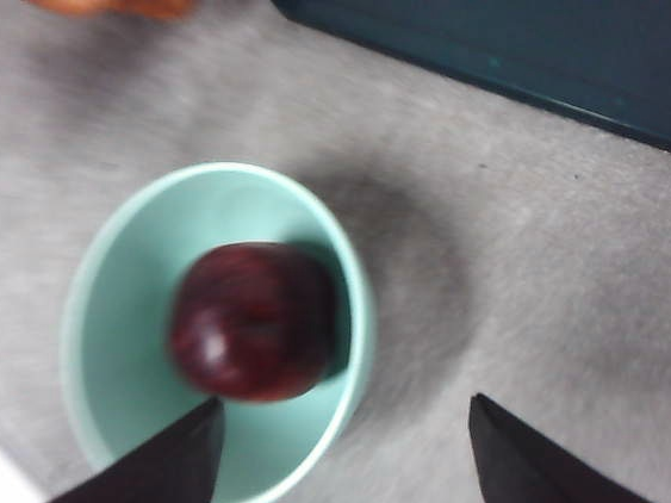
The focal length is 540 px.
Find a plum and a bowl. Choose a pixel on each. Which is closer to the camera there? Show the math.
Plum: pixel (258, 320), depth ≈ 17.2 cm
Bowl: pixel (113, 304), depth ≈ 20.1 cm
Depths: 17.2 < 20.1
Answer: plum
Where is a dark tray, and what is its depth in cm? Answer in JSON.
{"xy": [551, 48], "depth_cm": 20.2}
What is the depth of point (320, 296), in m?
0.19
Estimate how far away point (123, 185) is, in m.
0.28
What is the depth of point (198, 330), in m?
0.17
